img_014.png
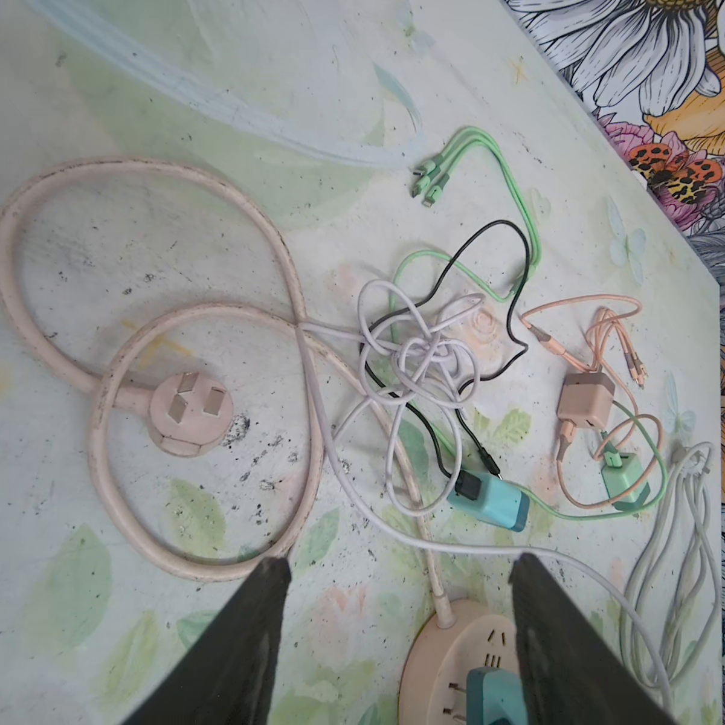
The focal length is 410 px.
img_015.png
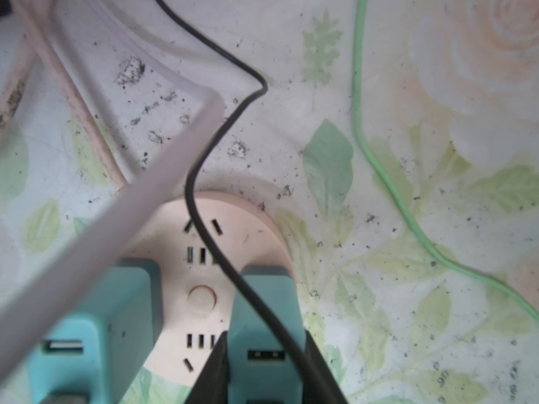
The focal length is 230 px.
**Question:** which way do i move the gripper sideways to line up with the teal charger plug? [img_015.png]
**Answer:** left

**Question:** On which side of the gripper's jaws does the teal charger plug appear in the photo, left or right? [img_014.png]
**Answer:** right

